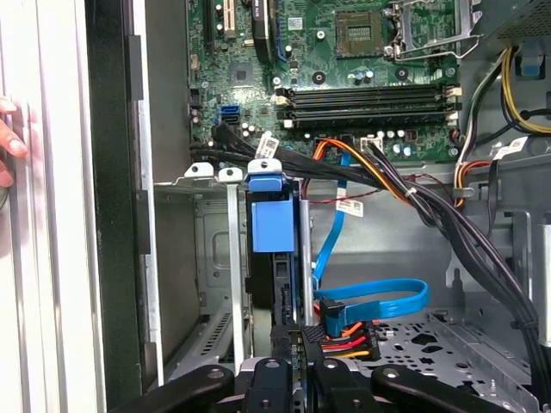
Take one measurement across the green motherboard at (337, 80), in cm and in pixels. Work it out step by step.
Physical size ≈ 24.5 cm
Opposite edges: (189, 80), (457, 80)
Apparent size = 457 − 189 = 268 px
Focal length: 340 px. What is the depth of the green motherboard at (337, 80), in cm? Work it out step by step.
Depth = focal length × physical size ÷ apparent size = 340 × 24.5 ÷ 268 = 31.1 cm
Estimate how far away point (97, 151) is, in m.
0.16
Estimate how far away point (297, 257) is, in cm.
18.6
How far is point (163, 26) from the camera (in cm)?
25.3
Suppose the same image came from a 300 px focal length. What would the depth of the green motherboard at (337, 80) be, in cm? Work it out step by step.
Depth = focal length × physical size ÷ apparent size = 300 × 24.5 ÷ 268 = 27.4 cm
